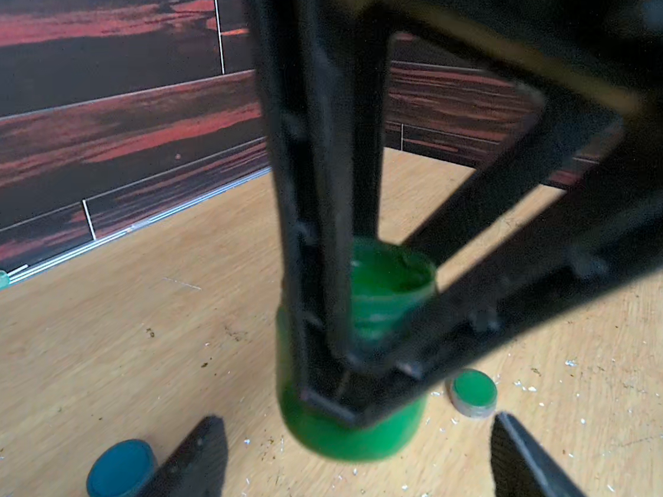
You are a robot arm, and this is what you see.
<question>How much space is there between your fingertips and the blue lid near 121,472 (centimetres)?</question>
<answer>I'd put it at 20 cm.</answer>
